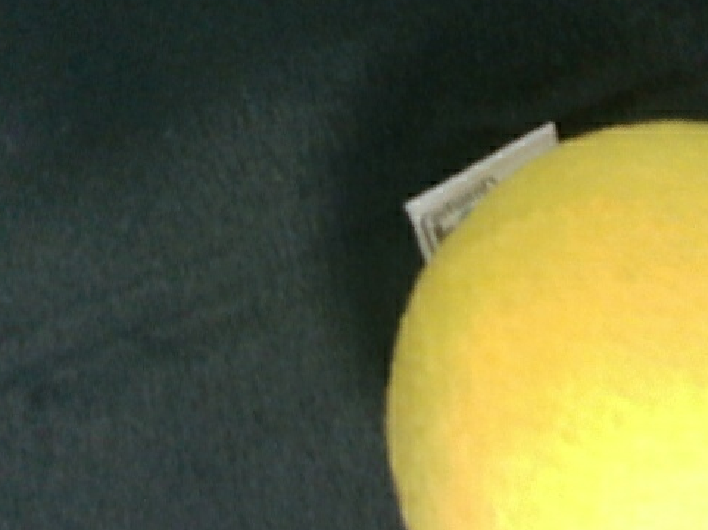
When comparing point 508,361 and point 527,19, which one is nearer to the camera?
point 508,361

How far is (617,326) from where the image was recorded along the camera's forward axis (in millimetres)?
81

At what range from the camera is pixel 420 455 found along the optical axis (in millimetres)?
93

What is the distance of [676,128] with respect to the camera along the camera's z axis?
0.332 feet

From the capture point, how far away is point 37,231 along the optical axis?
0.149 meters

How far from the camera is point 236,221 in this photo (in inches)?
5.77

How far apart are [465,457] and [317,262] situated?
64 mm

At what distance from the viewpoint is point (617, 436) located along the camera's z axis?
0.078 m

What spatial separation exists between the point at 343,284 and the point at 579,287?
0.064 meters

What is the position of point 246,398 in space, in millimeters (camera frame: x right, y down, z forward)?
(-17, 22, 145)

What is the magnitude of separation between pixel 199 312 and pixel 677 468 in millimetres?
88

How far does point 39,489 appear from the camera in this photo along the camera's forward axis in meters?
0.147

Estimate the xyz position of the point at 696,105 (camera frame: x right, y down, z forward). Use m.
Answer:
(0.054, -0.025, 0.141)

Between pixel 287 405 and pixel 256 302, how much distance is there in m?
0.017

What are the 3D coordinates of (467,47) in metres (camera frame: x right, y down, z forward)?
(0.018, -0.035, 0.145)

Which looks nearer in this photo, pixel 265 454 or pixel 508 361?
pixel 508 361

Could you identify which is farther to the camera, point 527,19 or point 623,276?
point 527,19

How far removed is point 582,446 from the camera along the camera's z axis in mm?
79

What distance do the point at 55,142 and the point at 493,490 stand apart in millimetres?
99

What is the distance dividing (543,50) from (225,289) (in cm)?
6.4

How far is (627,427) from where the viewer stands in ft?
0.257
